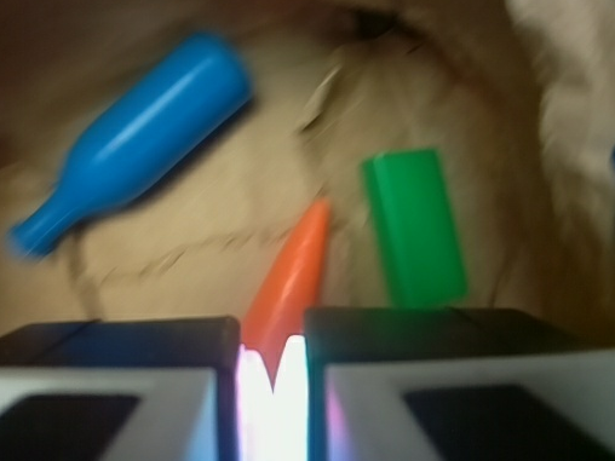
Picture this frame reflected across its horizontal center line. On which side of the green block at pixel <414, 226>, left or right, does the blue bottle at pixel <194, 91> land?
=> left
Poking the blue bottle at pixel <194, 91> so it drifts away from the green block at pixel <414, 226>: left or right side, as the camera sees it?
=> right
